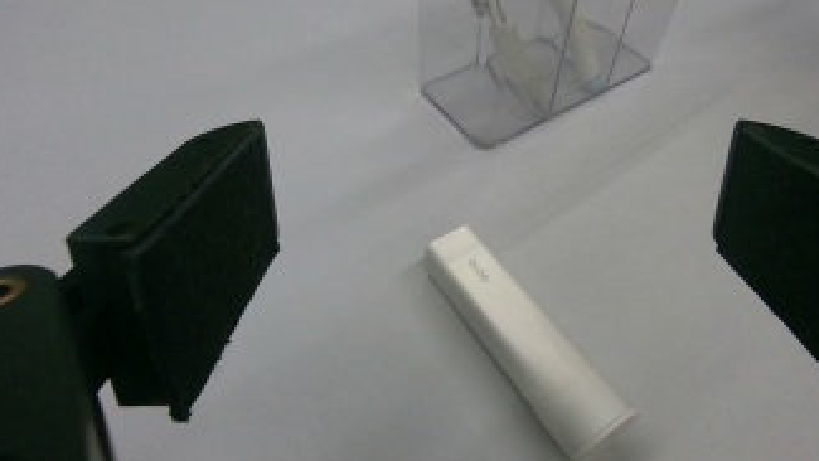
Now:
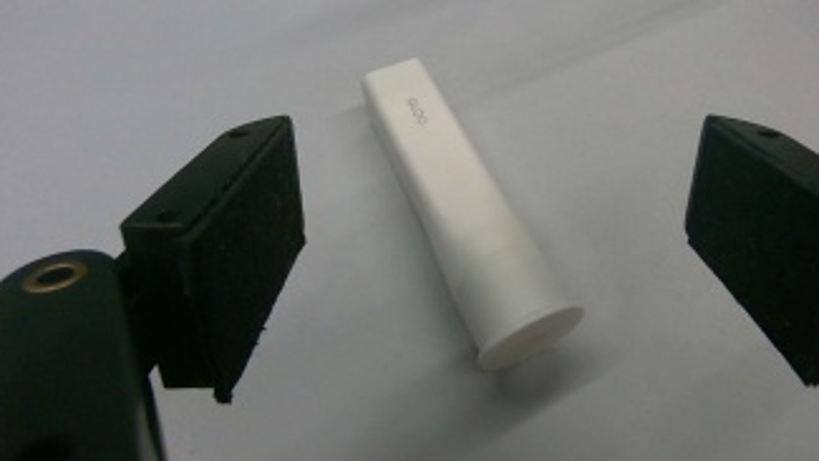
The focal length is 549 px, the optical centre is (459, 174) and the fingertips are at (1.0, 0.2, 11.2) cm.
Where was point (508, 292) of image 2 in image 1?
[588, 410]
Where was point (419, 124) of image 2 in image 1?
[483, 281]
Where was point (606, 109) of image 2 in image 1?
[607, 241]
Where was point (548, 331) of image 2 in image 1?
[615, 434]
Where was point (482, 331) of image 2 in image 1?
[571, 444]
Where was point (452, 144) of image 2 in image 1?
[513, 296]
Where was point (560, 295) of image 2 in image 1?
[623, 405]
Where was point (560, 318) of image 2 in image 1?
[626, 423]
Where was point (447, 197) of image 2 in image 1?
[520, 338]
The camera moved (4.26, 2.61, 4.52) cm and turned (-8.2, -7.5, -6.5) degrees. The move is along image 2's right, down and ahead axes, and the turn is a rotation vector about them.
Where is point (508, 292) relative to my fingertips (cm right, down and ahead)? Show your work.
Same point in image 1: (588, 410)
Lens distortion: small
Without the rotation = (588, 410) rotated by (8.2, 7.5, 6.5) degrees = (634, 345)
Disparity in x = 634 - 508 = 126 px
Pixels from centre = 634 - 459 = 175 px
Depth = (focal length · move right - pixels from centre · move ahead) / disparity = (549 · 4.26 - 175 · 4.52) / 126 = (2338.74 - 791) / 126 = 1547.74 / 126 = 12.3 cm
Right of the camera = (x - centre x) · depth / focal length = (508 - 459) · 12.3 / 549 = 1.1 cm
Down from the camera = (y - centre y) · depth / focal length = (292 - 174) · 12.3 / 549 = 2.6 cm
From the fingertips = (right, down, depth) - fingertips = (1.1, 2.6, 12.3) - (1.0, 0.2, 11.2) = (0.1, 2.4, 1.1) cm
Between the fingers? no
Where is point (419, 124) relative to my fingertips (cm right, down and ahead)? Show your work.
Same point in image 1: (483, 281)
Lens distortion: small
Without the rotation = (483, 281) rotated by (8.2, 7.5, 6.5) degrees = (547, 208)
Disparity in x = 547 - 419 = 128 px
Pixels from centre = 547 - 459 = 88 px
Depth = (focal length · move right - pixels from centre · move ahead) / disparity = (549 · 4.26 - 88 · 4.52) / 128 = (2338.74 - 397.76) / 128 = 1940.98 / 128 = 15.2 cm
Right of the camera = (x - centre x) · depth / focal length = (419 - 459) · 15.2 / 549 = -1.1 cm
Down from the camera = (y - centre y) · depth / focal length = (124 - 174) · 15.2 / 549 = -1.4 cm
From the fingertips = (right, down, depth) - fingertips = (-1.1, -1.4, 15.2) - (1.0, 0.2, 11.2) = (-2.1, -1.6, 4.0) cm
Between the fingers? no
